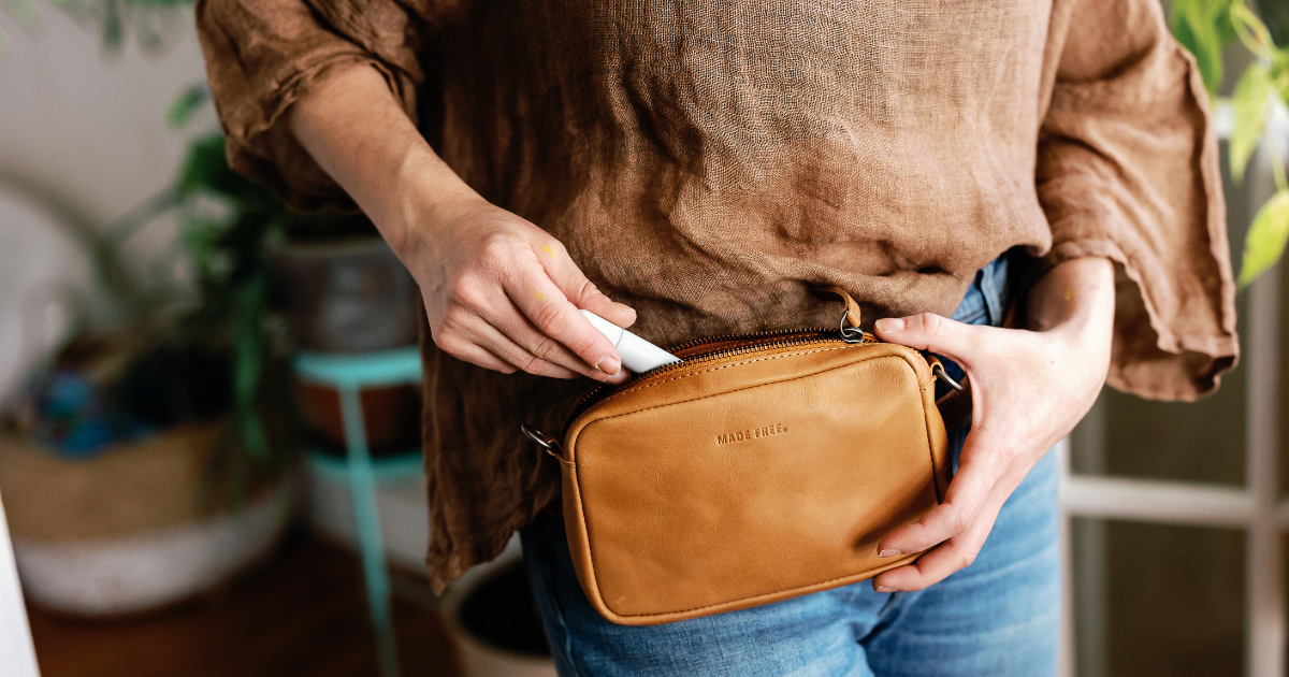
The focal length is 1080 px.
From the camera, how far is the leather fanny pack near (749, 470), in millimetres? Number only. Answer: 499
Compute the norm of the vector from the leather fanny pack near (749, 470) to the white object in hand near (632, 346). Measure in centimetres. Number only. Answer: 7.8
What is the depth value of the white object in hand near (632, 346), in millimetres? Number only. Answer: 501
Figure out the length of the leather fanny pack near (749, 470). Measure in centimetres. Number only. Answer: 19.3
